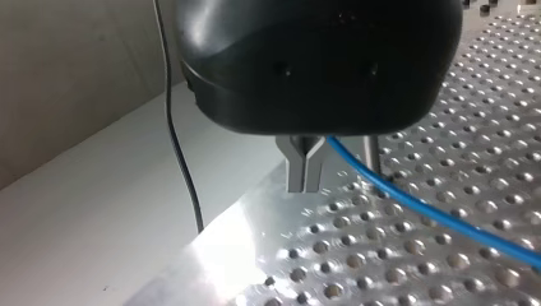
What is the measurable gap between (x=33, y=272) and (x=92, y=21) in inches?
55.85

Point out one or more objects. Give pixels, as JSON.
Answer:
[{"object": "black wire", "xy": [174, 138]}]

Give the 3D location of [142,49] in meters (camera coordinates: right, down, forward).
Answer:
(-0.817, -0.716, 2.399)

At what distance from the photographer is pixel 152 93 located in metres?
2.528

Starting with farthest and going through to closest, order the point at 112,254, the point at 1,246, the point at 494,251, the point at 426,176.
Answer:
the point at 1,246, the point at 112,254, the point at 426,176, the point at 494,251

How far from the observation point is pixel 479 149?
0.234 m

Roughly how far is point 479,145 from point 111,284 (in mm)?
1211

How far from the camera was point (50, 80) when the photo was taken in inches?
80.94

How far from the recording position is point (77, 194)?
5.750 ft

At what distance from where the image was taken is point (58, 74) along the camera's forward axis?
2.077 meters

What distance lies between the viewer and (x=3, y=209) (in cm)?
182.0

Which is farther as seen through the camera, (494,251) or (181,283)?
(181,283)

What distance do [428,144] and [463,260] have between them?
9.6 centimetres

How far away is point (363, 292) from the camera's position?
0.173 m

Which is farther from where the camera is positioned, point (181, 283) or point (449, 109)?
point (449, 109)

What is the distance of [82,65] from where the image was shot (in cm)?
216.2

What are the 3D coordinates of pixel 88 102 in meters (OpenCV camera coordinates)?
(-1.069, -0.359, 2.236)
